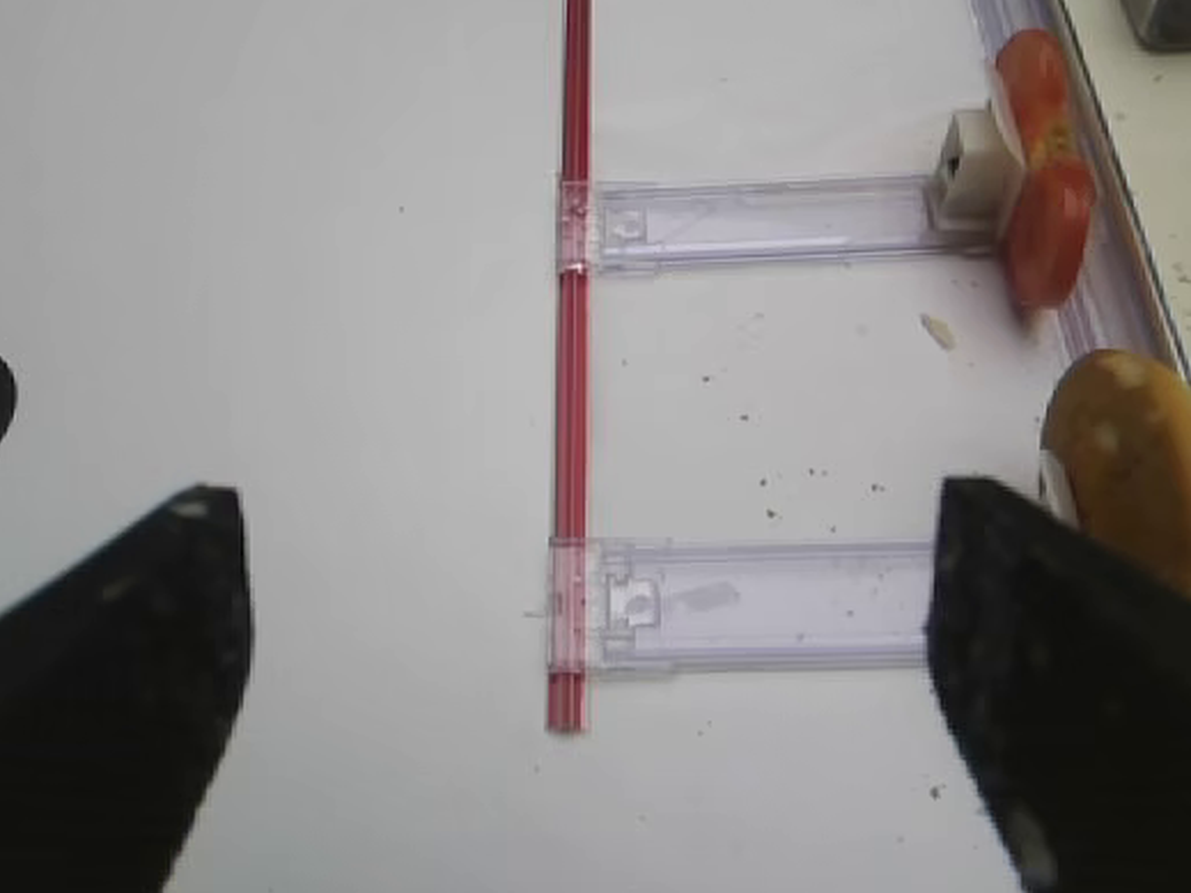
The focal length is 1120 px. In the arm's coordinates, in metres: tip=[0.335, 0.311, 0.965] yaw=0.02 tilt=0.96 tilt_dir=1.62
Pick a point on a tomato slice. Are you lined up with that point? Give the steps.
Tomato slice: at (1047, 233)
Where the gripper would land, going straight down: (620, 849)
Error right in the image ≈ 0.132 m
Error up in the image ≈ 0.156 m
Image right, in the arm's axes = (cos(yaw), sin(yaw)) = (cos(0.02), sin(0.02)) = (1.000, 0.020)
Image up, in the arm's axes = (-sin(yaw), cos(yaw)) = (-0.020, 1.000)
Move = error right · image right + error up · image up = 0.132 · (1.000, 0.020) + 0.156 · (-0.020, 1.000) = (0.129, 0.159) m
Target = tip + move = (0.335, 0.311) + (0.129, 0.159) = (0.464, 0.470) m
Length of the move = √(0.129² + 0.159²) = 0.205 m
Lined up (within 0.02 m)? 0.205 ≥ 0.02, so no
